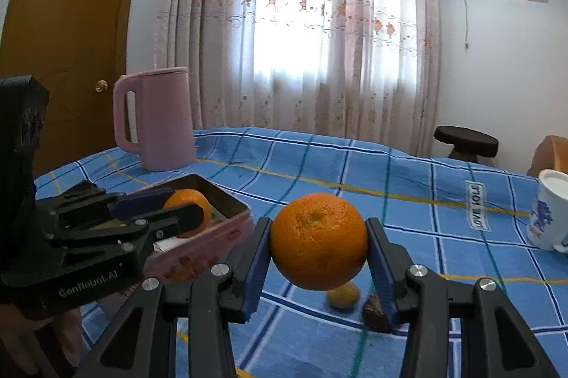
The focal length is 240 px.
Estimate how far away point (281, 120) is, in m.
1.37
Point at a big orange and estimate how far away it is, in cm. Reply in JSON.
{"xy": [319, 233], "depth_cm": 9.7}
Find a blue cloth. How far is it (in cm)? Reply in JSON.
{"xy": [306, 349], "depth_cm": 14.5}
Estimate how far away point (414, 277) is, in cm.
7.2
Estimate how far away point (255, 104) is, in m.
1.21
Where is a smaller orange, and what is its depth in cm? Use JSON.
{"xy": [183, 196], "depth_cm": 15.8}
